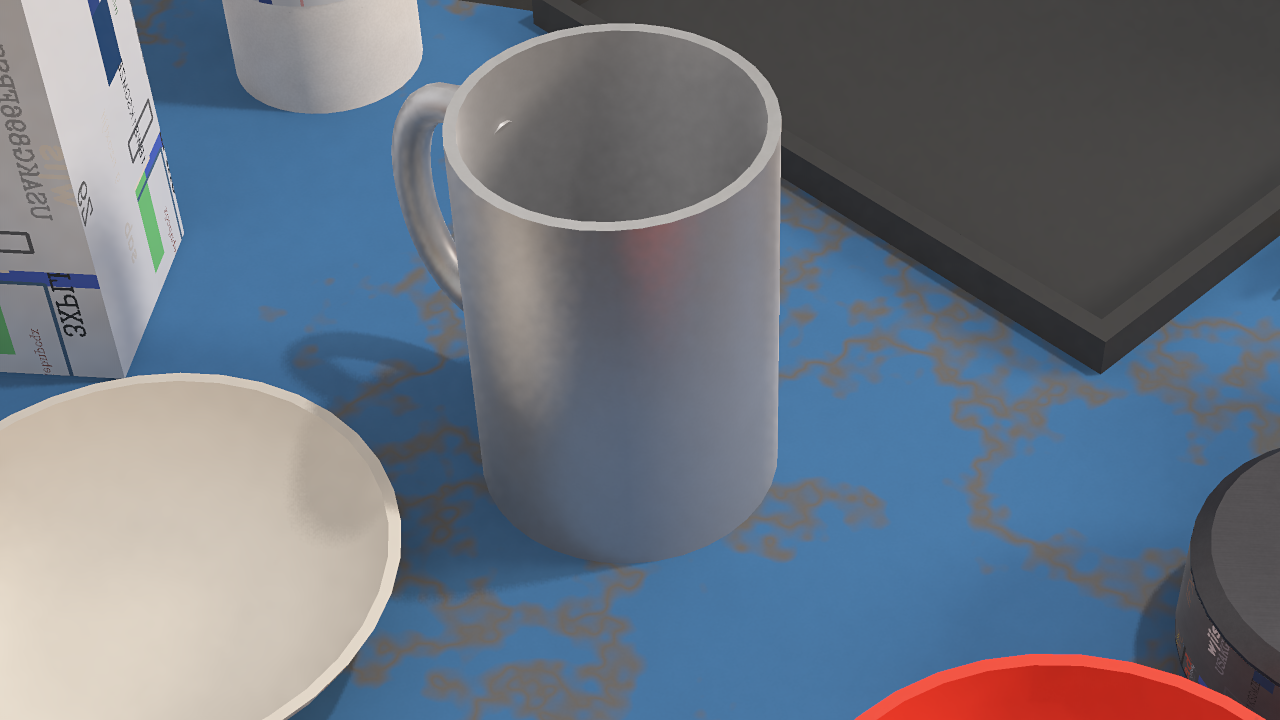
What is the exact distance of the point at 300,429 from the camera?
21.78 inches

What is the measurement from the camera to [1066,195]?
63.7cm

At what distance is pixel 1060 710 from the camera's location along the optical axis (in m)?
0.465

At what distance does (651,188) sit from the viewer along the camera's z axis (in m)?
0.556

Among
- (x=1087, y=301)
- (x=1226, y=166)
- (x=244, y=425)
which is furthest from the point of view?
(x=1226, y=166)

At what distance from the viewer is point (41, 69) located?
0.528 metres

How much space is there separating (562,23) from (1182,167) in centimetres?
19.9

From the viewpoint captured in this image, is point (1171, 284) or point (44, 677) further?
point (1171, 284)

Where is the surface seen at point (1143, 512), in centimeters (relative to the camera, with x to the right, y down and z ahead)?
(12.6, 3.8, 55.1)

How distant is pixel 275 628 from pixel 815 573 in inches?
5.20

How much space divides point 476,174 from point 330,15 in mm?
157

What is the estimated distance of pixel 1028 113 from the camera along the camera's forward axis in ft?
2.185

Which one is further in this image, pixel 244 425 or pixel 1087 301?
pixel 1087 301

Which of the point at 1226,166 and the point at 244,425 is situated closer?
the point at 244,425

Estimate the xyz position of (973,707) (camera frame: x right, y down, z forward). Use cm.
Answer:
(7.0, 7.3, 46.3)

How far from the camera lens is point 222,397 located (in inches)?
22.06

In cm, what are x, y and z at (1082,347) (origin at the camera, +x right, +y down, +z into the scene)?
(11.8, -0.3, 58.7)

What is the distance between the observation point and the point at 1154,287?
1.948 ft

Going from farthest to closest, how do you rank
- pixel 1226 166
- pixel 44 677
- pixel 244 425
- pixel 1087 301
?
pixel 1226 166 → pixel 1087 301 → pixel 244 425 → pixel 44 677

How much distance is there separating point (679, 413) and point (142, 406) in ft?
0.477

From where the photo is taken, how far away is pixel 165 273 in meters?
0.628

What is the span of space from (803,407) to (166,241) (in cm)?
19.0

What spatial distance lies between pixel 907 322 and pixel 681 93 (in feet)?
0.364
